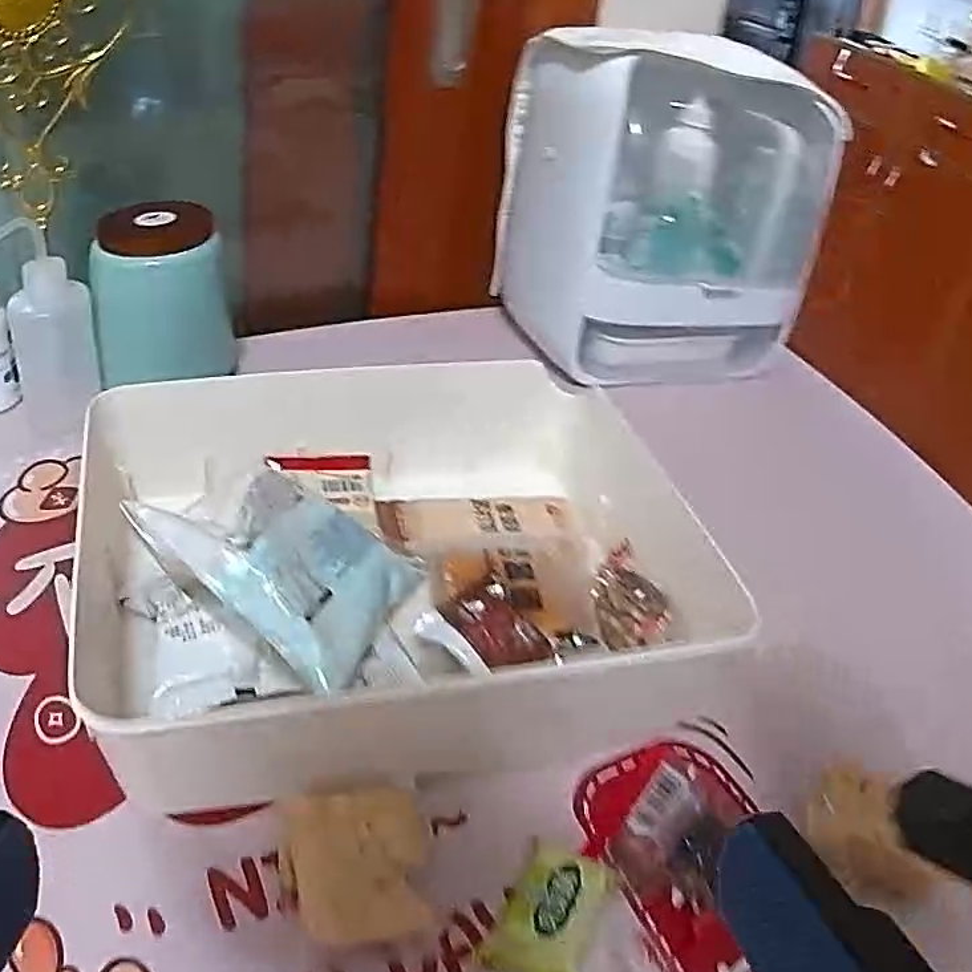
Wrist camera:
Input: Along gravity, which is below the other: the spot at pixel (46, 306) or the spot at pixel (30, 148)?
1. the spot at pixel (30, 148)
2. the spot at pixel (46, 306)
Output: 2. the spot at pixel (46, 306)
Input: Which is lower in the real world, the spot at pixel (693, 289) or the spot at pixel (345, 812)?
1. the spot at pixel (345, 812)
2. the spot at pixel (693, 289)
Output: 1. the spot at pixel (345, 812)
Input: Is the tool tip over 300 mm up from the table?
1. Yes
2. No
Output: 2. No
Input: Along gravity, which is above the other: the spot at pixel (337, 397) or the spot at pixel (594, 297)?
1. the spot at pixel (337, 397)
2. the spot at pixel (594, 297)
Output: 2. the spot at pixel (594, 297)
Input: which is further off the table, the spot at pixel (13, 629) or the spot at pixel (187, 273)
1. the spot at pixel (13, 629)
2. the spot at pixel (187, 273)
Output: 2. the spot at pixel (187, 273)
